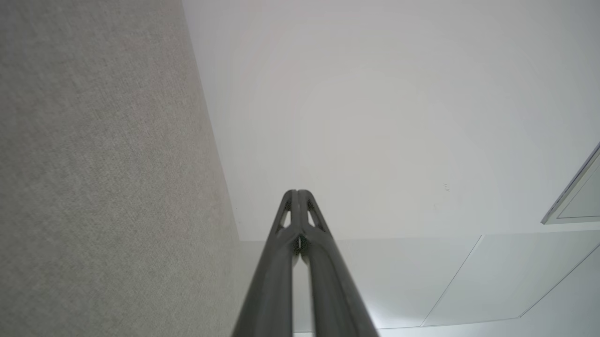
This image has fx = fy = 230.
depth to point x=73, y=322	142 mm
camera depth of point x=197, y=156	324 mm
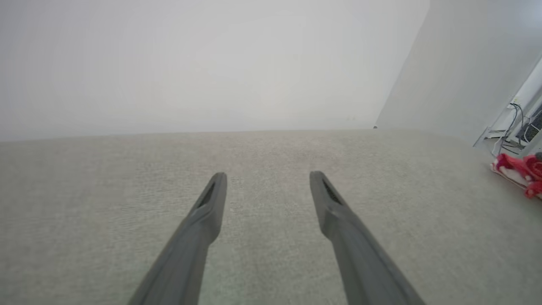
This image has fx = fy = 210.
depth to point x=478, y=154	404 mm
camera depth of point x=67, y=190	205 mm
